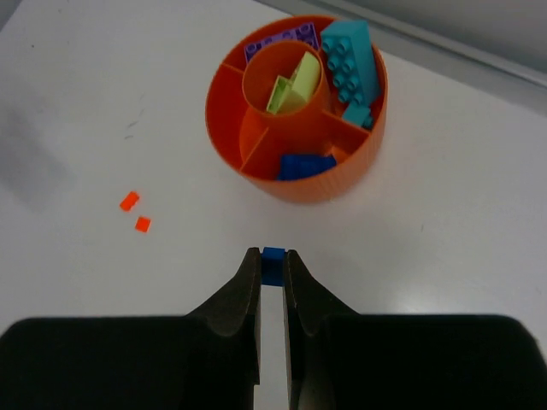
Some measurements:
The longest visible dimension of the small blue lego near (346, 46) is 6.5 cm.
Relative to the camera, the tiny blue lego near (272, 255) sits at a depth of 13.9 cm.
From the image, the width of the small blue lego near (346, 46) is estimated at 3.5 cm.
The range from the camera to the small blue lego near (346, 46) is 24.5 cm.
